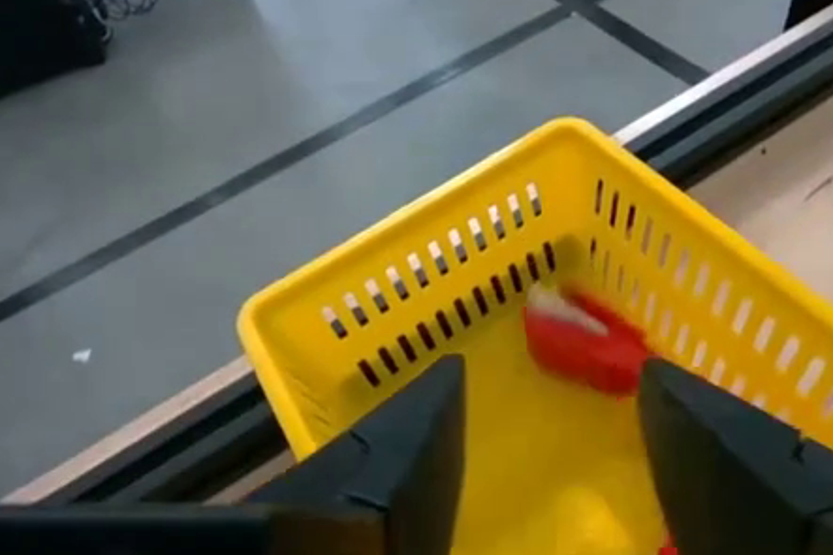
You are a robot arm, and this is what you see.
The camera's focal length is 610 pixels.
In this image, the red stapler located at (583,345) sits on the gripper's right.
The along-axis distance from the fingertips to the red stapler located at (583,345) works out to 6.3 cm.
